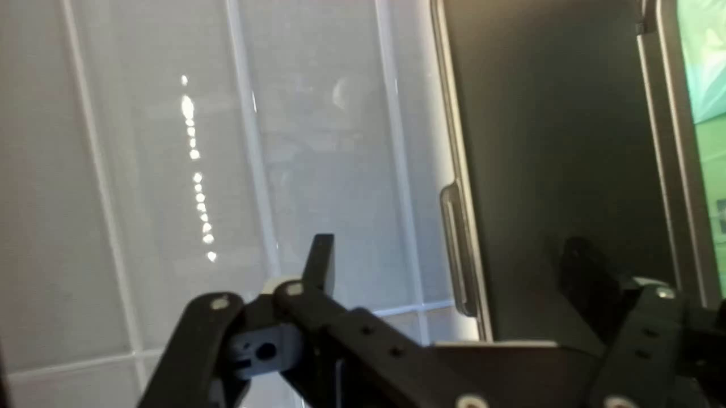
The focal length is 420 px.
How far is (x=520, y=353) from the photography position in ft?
0.306

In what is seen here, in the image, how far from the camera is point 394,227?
317 millimetres

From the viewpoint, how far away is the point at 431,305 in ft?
1.063

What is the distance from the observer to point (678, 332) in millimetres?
92

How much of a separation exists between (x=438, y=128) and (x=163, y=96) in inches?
7.74

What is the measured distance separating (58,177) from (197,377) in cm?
26.6

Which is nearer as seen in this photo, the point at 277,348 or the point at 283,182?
the point at 277,348

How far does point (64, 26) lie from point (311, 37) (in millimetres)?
160

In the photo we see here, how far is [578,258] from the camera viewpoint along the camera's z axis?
0.145 meters

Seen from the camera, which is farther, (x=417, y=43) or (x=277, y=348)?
(x=417, y=43)

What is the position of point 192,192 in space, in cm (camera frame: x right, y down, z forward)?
(-12.2, -0.9, 29.4)

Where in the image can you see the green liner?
(708, 148)

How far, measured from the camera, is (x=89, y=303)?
11.43 inches

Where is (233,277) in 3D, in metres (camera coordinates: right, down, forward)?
(-0.096, 0.052, 0.303)

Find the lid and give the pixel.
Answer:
(556,140)

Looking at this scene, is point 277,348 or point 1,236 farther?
point 1,236

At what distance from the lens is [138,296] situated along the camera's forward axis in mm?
295

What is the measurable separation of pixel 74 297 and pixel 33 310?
0.026 m

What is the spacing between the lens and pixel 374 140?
0.310 m
